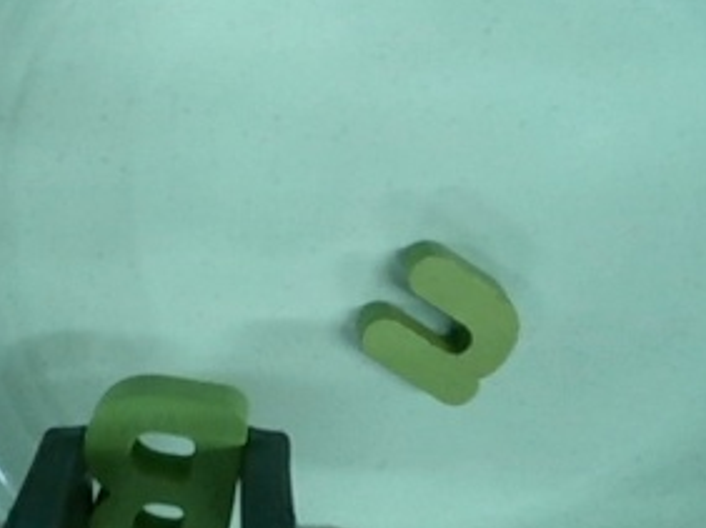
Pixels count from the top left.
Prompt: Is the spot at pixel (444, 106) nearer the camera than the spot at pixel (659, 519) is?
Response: yes

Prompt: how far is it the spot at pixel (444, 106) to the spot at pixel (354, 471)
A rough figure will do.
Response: 7 centimetres

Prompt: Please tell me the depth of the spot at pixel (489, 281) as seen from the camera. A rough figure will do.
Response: 18 centimetres

